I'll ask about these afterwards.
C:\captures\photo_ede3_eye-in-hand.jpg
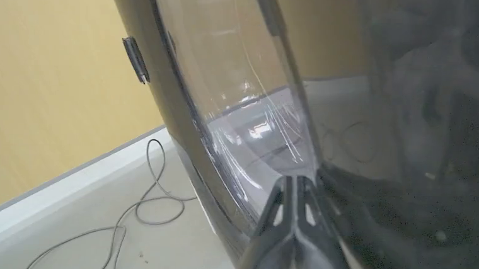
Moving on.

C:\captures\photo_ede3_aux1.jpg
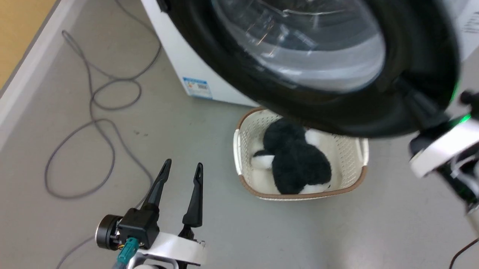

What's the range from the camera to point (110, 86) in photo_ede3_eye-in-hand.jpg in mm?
1093 millimetres.
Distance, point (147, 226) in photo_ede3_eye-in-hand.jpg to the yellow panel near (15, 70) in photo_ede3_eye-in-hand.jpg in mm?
554 millimetres.
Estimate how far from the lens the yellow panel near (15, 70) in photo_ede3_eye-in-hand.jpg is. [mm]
941 millimetres.
